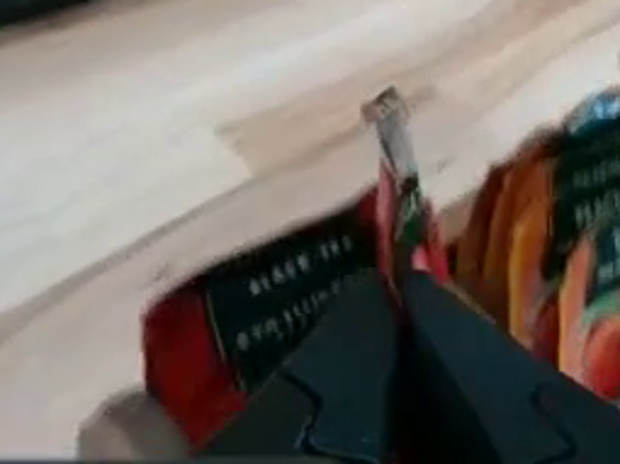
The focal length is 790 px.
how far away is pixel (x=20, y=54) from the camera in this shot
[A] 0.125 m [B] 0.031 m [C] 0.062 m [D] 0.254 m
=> [D]
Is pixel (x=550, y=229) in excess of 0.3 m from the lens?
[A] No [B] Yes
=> [A]
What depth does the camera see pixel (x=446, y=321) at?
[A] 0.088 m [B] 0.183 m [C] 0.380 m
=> [A]
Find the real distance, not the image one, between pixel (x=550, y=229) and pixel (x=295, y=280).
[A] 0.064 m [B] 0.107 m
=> [A]
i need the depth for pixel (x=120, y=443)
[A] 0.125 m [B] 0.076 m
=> [A]
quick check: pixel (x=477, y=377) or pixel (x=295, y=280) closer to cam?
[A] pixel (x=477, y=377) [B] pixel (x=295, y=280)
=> [A]
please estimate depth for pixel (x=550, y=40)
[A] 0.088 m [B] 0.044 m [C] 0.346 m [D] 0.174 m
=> [C]
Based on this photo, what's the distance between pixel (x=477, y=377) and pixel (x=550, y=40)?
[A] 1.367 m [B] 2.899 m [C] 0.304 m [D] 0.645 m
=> [C]
